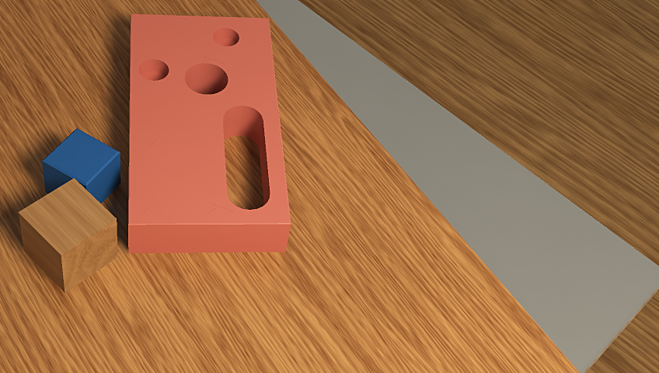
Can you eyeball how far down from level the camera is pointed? Roughly 51 deg
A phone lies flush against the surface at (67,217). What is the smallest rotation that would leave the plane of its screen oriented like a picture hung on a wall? Roughly 90 deg
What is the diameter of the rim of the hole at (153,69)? Roughly 2.2 cm
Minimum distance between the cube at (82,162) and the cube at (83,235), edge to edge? Roughly 0.4 cm
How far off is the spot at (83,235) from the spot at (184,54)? Roughly 19.0 cm
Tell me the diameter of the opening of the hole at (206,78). Roughly 3.3 cm
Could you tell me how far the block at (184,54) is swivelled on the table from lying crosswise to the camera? Roughly 84 deg
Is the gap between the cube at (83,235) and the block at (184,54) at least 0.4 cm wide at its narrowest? Yep
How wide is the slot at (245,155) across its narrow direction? Roughly 3.0 cm
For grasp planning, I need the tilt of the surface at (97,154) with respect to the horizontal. Roughly 0 deg
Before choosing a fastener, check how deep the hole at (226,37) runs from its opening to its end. Roughly 1.1 cm
